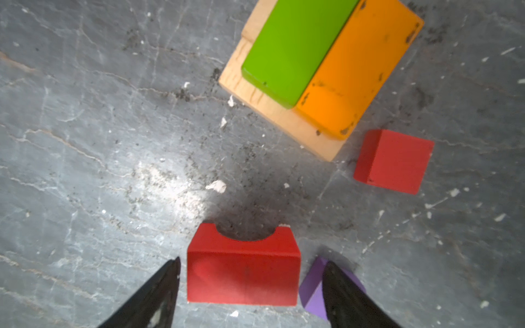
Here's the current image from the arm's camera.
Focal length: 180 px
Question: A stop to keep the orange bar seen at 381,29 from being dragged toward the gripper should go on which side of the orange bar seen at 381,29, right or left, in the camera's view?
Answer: left

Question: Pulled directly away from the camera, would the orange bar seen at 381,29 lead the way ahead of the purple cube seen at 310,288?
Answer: no

